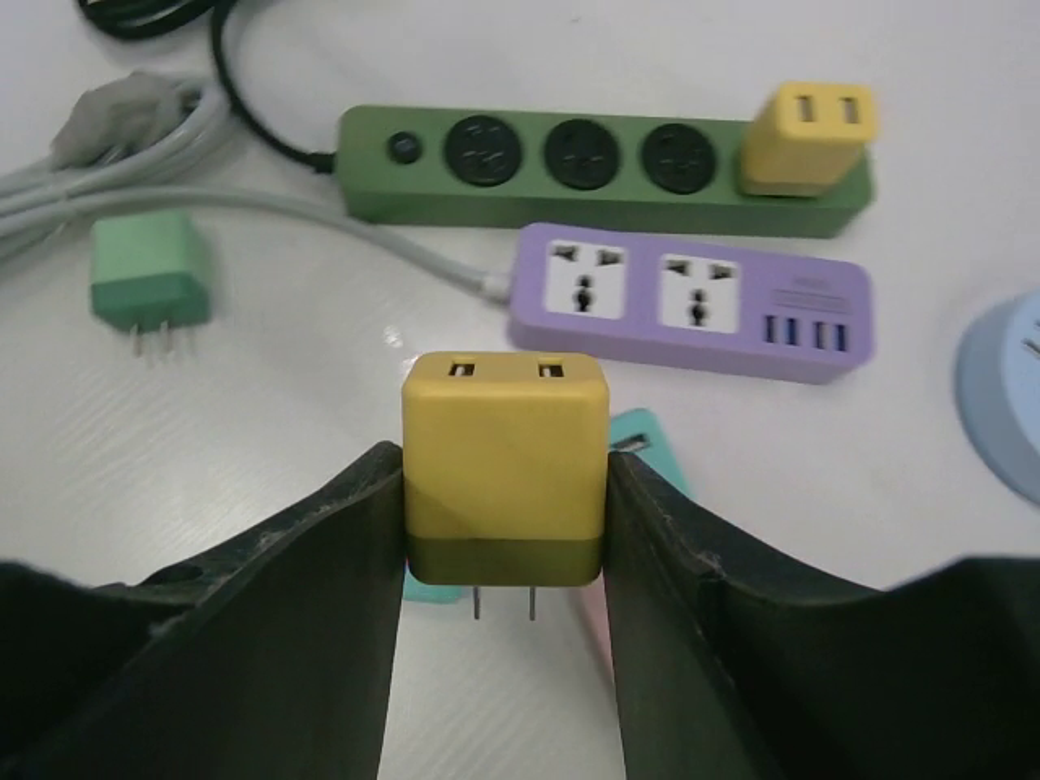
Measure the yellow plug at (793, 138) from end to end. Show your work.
True span ~ 4.7 cm
Opposite edges: (745, 136), (868, 142)
Apparent span = sqrt((868 - 745)**2 + (142 - 136)**2) = 123 px
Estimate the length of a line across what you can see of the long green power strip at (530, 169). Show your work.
True span ~ 24.5 cm
Opposite edges: (336, 163), (871, 182)
Apparent span = sqrt((871 - 336)**2 + (182 - 163)**2) = 535 px
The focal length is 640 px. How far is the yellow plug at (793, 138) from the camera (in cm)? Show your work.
Distance from the camera = focal length * true span / apparent span = 640 * 4.7 / 123 = 24.5 cm
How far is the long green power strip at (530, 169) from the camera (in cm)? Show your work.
Distance from the camera = focal length * true span / apparent span = 640 * 24.5 / 535 = 29.3 cm
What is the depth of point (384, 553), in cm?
11.5
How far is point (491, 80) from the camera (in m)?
0.330
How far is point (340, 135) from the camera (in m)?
0.285
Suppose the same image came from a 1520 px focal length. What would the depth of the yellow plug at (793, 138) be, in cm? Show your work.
Distance from the camera = focal length * true span / apparent span = 1520 * 4.7 / 123 = 58.1 cm
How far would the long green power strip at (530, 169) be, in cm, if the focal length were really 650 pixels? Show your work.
Distance from the camera = focal length * true span / apparent span = 650 * 24.5 / 535 = 29.8 cm
